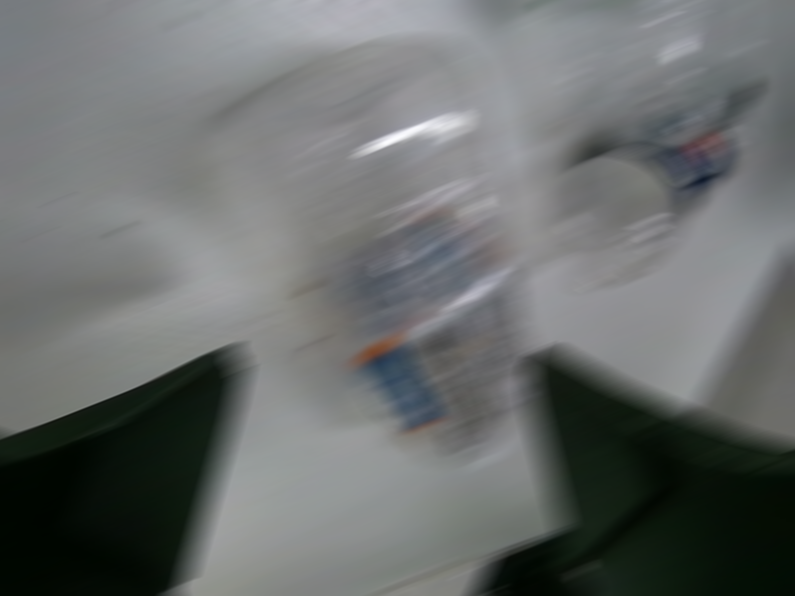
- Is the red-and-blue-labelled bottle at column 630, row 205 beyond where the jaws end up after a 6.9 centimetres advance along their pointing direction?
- Yes
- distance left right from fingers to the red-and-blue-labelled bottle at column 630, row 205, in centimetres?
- 11.2 centimetres right
